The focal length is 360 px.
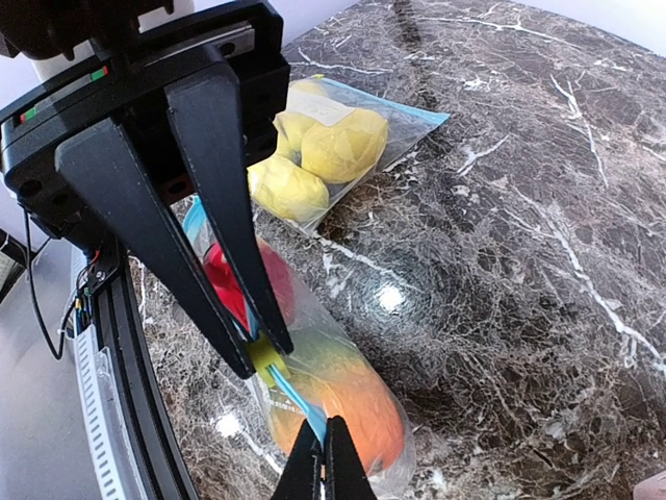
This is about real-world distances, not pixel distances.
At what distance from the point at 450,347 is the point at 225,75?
0.214 m

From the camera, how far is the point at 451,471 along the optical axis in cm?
18.4

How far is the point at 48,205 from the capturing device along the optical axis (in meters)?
0.088

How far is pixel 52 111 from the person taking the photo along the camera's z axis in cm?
7.0

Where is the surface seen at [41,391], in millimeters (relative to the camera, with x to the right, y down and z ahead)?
(-403, 200, 371)

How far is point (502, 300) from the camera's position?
22.8 cm

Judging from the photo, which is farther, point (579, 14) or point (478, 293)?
point (579, 14)

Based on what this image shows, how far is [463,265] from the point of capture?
25.3 cm

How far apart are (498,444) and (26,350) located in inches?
25.95

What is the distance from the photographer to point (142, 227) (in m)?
0.078

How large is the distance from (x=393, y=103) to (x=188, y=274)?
12.94 inches

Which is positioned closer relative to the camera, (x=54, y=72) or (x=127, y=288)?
(x=54, y=72)

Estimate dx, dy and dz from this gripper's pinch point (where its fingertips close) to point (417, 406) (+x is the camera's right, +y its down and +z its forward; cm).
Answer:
(6.2, 5.1, 12.1)

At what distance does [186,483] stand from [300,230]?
24.8 centimetres

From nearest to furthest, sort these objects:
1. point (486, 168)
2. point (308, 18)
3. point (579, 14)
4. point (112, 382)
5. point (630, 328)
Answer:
point (630, 328), point (486, 168), point (112, 382), point (579, 14), point (308, 18)

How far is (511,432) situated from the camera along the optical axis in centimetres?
18.1

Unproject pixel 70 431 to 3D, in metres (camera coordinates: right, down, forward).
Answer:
(-0.301, 0.215, 0.312)

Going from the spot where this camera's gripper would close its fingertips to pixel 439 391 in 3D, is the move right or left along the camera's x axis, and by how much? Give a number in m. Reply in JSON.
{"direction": "right", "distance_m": 0.076}

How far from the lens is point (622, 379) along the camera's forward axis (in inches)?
6.44

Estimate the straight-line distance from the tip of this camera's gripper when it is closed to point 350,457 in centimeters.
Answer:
2.4

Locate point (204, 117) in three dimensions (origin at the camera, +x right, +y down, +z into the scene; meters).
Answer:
(-0.029, -0.032, 0.079)

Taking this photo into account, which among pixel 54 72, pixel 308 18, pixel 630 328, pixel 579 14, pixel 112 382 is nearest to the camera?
pixel 54 72

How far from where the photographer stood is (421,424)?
207 millimetres

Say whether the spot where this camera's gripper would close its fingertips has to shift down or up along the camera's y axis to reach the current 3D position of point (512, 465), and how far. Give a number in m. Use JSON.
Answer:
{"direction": "down", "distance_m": 0.079}

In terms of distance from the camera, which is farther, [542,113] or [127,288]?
[127,288]

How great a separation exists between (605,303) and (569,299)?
0.092 ft

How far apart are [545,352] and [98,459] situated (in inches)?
16.53
